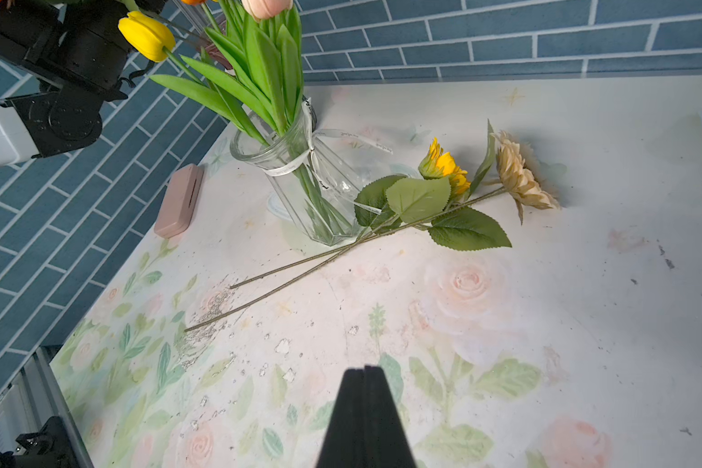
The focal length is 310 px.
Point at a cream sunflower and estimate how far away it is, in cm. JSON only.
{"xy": [523, 180], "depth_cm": 30.7}
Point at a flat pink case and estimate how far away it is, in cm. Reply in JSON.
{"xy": [180, 200], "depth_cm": 63.2}
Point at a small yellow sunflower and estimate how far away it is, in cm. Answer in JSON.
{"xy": [443, 168], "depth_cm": 35.5}
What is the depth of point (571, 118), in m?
0.393
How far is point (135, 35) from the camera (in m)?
0.294
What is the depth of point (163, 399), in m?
0.434
